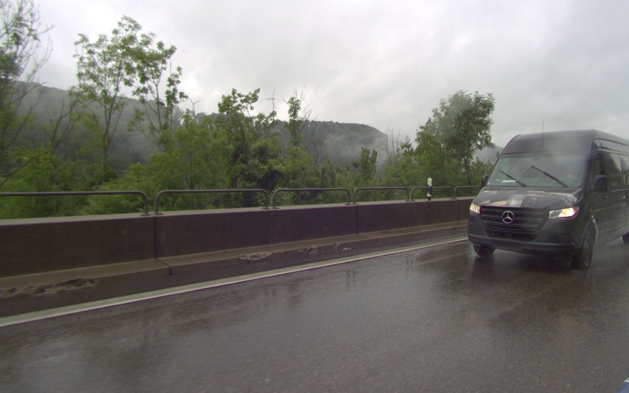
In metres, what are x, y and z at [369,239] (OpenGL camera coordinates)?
(1.26, -0.96, -9.43)

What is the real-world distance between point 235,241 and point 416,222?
19.6 ft

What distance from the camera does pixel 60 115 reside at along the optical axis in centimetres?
1431

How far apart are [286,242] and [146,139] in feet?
47.3

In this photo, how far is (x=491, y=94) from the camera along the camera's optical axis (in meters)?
23.0

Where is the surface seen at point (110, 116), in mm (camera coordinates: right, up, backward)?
(-9013, 3403, -17677)

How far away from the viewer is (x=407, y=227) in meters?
11.4

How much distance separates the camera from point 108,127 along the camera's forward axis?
17.1 m

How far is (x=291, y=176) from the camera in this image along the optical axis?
53.1ft

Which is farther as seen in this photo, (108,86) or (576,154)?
(108,86)

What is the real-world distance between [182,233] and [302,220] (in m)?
2.75

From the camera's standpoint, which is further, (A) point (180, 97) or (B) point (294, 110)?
(B) point (294, 110)

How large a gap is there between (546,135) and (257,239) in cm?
635

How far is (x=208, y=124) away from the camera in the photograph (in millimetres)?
12599

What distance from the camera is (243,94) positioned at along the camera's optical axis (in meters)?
22.8

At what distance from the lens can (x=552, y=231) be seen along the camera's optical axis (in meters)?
6.80

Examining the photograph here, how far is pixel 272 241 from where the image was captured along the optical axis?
839cm

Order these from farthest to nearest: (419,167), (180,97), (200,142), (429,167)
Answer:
(419,167) → (429,167) → (180,97) → (200,142)

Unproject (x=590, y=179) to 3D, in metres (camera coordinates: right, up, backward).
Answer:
(4.95, 0.30, -7.26)

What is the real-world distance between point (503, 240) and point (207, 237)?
211 inches

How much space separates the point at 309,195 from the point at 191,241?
33.2 feet

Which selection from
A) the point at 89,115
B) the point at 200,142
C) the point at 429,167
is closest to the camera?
the point at 200,142
